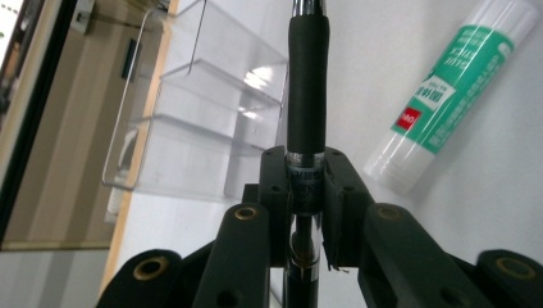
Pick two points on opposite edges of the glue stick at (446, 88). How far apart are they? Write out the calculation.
True size ~ 2.3 cm
Endpoints: (429, 75), (470, 105)
Size in pixels = sqrt((470 - 429)**2 + (105 - 75)**2) = 51 px
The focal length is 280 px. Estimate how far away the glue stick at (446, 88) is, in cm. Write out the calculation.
Distance = focal length * true size / size in pixels = 280 * 2.3 / 51 = 12.6 cm
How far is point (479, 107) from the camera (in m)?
0.135
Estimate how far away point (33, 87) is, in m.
0.853
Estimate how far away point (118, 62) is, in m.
1.404
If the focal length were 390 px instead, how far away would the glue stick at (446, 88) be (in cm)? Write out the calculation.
Distance = focal length * true size / size in pixels = 390 * 2.3 / 51 = 17.6 cm
